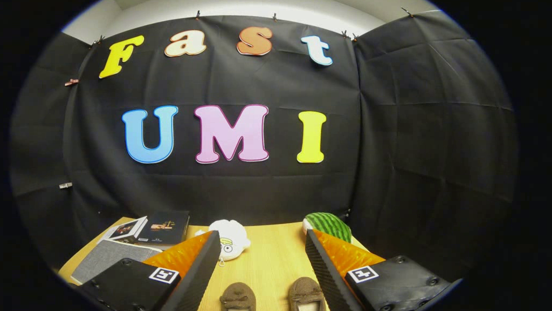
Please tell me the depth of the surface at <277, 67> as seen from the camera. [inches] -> 34.4in
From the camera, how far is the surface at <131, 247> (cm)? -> 27.7cm
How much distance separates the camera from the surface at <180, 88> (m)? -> 0.745m
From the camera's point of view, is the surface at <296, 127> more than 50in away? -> no
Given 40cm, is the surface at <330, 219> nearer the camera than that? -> no
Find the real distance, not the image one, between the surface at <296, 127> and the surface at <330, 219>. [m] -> 0.565m
